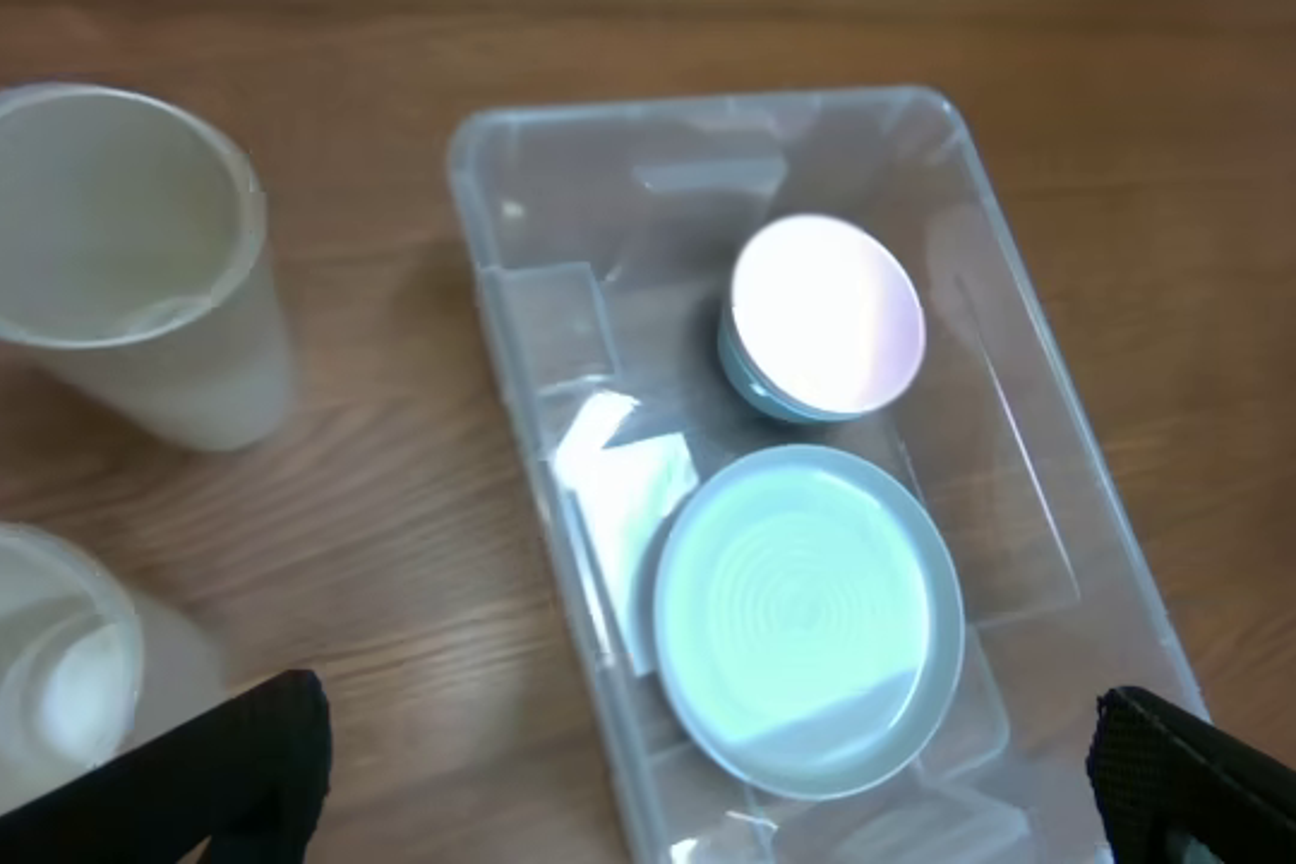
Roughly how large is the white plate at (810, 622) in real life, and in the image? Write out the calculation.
Actual size ≈ 18.9 cm
Opposite edges: (808, 447), (808, 798)
Size in the image = 798 - 447 = 351 px
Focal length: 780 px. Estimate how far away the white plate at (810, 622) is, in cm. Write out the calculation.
Distance = focal length × actual size / size in the image = 780 × 18.9 / 351 = 42.0 cm
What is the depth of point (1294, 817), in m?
0.06
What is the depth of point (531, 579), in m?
0.42
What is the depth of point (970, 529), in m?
0.48
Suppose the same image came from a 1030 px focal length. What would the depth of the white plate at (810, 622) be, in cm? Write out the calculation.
Distance = focal length × actual size / size in the image = 1030 × 18.9 / 351 = 55.5 cm
